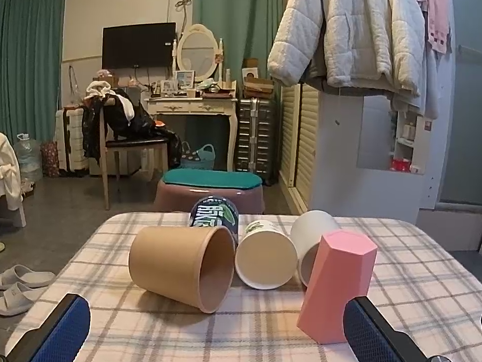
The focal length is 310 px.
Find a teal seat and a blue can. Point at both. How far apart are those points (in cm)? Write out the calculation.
Teal seat: pixel (175, 177), depth: about 96.7 cm
Blue can: pixel (211, 211), depth: about 39.7 cm
Difference across the image: about 16.0 cm
Depth difference = 96.7 - 39.7 = 57.0 cm
Total distance = sqrt(difference across the image^2 + depth difference^2) = sqrt(16.0^2 + 57.0^2) = 59.2 cm
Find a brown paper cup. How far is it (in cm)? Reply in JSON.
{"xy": [183, 263], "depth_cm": 27.8}
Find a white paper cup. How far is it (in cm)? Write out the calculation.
Pixel: (265, 252)
Edges: (249, 285), (282, 230)
Size in the image = sqrt((282 - 249)^2 + (285 - 230)^2) = 64 px
Real size: about 7.4 cm
Distance from the camera = focal length * real size / size in the image = 310 * 7.4 / 64 = 35.8 cm
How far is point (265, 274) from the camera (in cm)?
34.5
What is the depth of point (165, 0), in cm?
243.1
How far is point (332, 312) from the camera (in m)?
0.252
